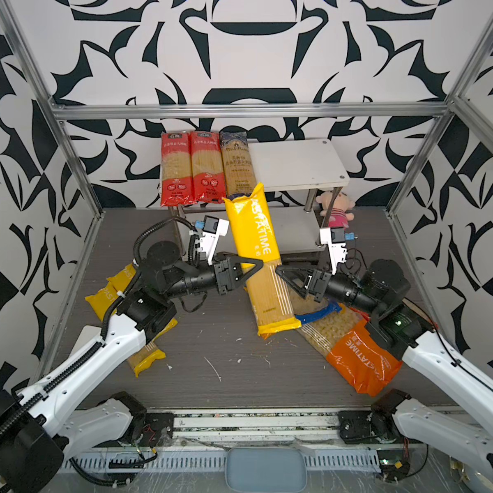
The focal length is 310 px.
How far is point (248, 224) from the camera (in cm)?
60.8
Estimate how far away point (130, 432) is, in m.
0.657
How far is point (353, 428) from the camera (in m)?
0.750
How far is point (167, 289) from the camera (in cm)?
54.4
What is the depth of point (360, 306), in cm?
59.0
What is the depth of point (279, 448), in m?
0.707
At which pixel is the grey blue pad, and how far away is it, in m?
(247, 468), 0.680 m
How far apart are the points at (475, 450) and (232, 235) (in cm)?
52.7
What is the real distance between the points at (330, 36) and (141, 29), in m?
0.491
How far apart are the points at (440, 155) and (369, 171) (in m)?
0.221
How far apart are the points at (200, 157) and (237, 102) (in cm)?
25.6
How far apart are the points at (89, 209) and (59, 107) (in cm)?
41.3
